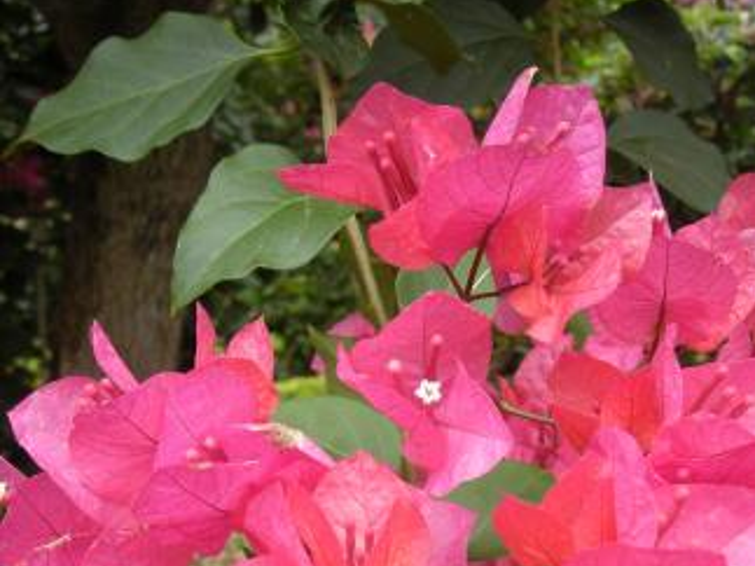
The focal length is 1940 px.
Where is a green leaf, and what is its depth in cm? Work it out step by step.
Position in the image: (143, 90)
Edges: (22, 139), (267, 50)
Apparent span = √((267 - 22)² + (139 - 50)²) = 261 px
Real span ≈ 12.6 cm
Distance = focal length × real span / apparent span = 1940 × 12.6 / 261 = 93.7 cm
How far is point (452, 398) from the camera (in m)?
0.71
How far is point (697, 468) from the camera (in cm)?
70.1
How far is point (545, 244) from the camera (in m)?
0.74
